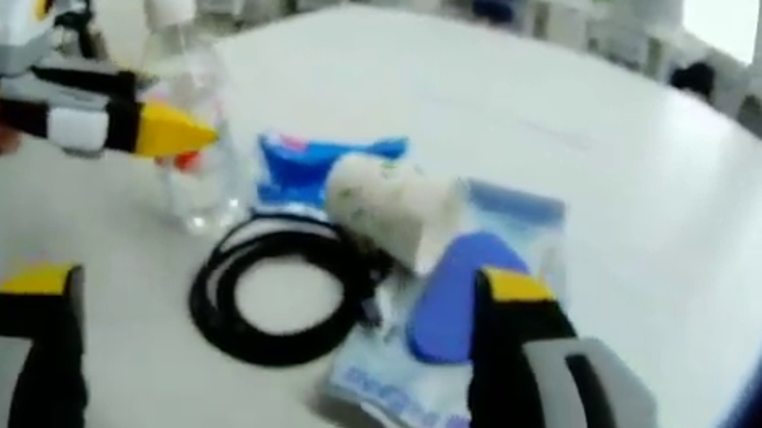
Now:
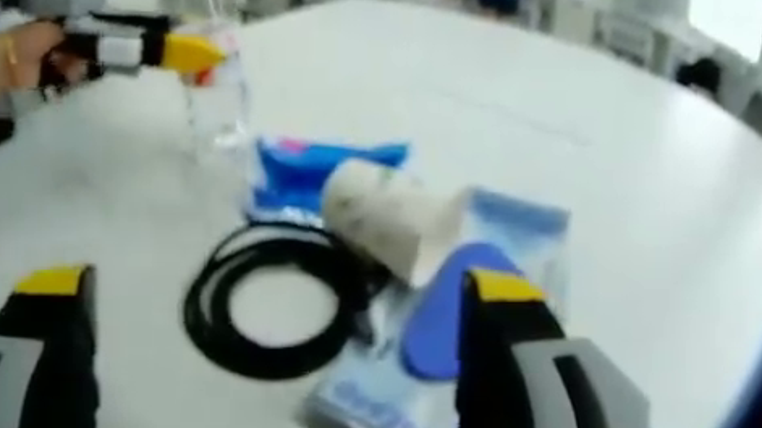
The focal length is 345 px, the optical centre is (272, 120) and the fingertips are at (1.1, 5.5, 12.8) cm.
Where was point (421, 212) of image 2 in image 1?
[423, 198]
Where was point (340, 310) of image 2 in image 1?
[346, 298]
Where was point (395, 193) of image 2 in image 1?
[396, 184]
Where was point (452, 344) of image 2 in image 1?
[463, 339]
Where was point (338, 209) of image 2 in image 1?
[341, 198]
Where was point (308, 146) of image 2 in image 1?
[309, 143]
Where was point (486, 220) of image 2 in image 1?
[484, 210]
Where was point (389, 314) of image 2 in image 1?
[394, 299]
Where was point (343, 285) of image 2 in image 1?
[348, 274]
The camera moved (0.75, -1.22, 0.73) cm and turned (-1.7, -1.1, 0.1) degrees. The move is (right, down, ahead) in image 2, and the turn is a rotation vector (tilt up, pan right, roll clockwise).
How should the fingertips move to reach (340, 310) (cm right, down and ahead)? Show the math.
Same point in image 1: (346, 298)
Lens distortion: too large to triangulate
Estimated depth ~ 17.9 cm
Right of the camera ~ 4.0 cm
Down from the camera ~ 11.3 cm
Offset = (right, down, depth) - fingertips = (4.0, 11.3, 17.9) - (1.1, 5.5, 12.8) = (2.9, 5.8, 5.1) cm
If I closed now, would that point be between the fingertips? no
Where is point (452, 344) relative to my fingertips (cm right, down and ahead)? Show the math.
Same point in image 1: (463, 339)
Lens distortion: too large to triangulate
Estimated depth ~ 14.4 cm
Right of the camera ~ 10.1 cm
Down from the camera ~ 12.7 cm
Offset = (right, down, depth) - fingertips = (10.1, 12.7, 14.4) - (1.1, 5.5, 12.8) = (9.0, 7.2, 1.6) cm
If I closed now, would that point be between the fingertips? no
